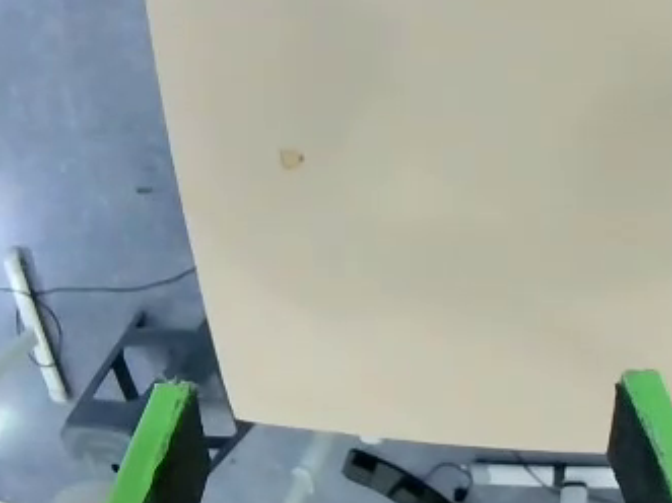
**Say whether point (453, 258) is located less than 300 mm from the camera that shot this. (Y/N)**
N

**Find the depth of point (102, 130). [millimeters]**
1683 mm

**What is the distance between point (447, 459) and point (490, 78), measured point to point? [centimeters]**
158 cm

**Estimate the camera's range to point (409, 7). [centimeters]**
46 cm

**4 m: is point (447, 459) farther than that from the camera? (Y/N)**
N

